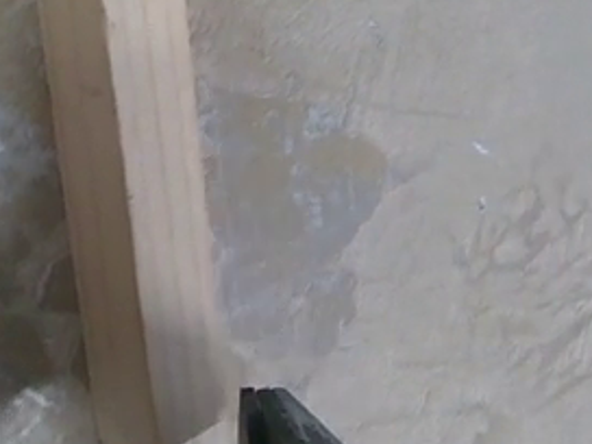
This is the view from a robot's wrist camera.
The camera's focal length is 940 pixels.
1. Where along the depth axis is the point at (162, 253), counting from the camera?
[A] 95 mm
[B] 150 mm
B
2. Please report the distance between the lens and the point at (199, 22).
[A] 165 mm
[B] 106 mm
A
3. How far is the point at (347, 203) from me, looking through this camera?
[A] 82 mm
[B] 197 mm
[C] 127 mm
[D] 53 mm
B
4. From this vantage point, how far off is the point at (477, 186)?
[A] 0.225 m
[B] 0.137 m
A
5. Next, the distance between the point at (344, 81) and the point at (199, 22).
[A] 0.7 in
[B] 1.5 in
B
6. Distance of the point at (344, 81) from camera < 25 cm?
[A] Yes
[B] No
A
